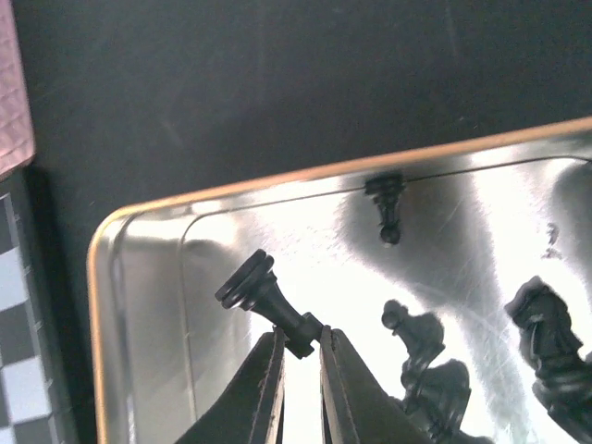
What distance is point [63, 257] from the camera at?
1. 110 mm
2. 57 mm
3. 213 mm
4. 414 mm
3
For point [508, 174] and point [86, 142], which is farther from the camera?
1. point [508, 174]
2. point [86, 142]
2
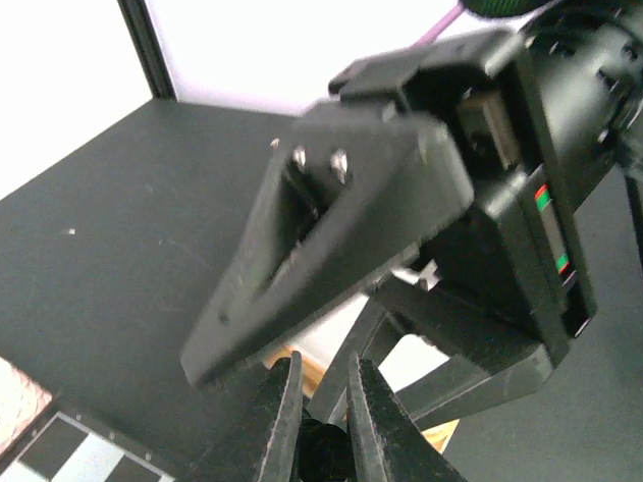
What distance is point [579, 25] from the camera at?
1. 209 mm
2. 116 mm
2
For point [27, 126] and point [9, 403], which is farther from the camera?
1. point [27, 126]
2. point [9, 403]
1
